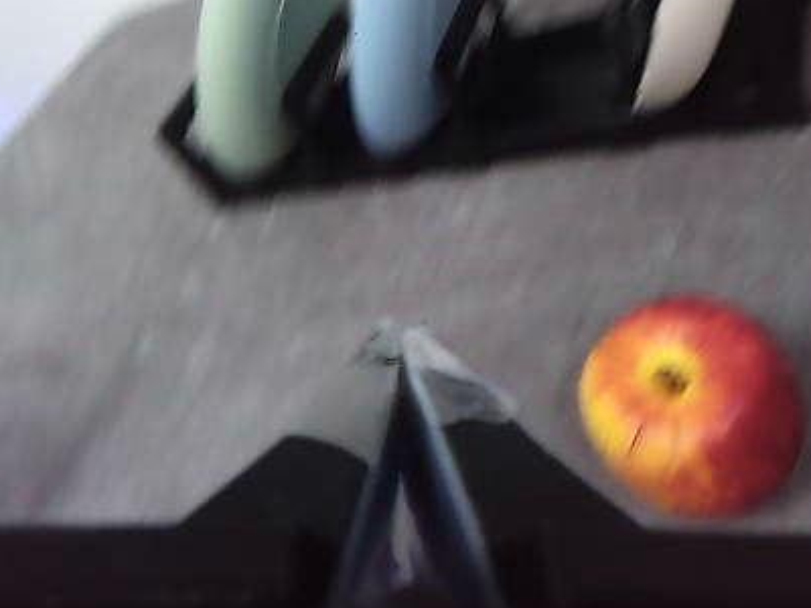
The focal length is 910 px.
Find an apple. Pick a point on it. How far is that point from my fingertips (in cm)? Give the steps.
Where the fingertips would meet: pixel (402, 351), depth ≈ 13.4 cm
Apple: pixel (692, 402), depth ≈ 29.5 cm
Ahead = object depth − fingertip depth = 29.5 − 13.4 = 16.1 cm
Right of the fingertips ≈ 9.3 cm
Down from the fingertips ≈ 4.7 cm
Total distance = √(ahead² + right² + down²) = √(16.1² + 9.3² + 4.7²) = 19.2 cm
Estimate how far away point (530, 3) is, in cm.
65.6
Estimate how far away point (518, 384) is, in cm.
41.3
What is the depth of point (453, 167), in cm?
54.6
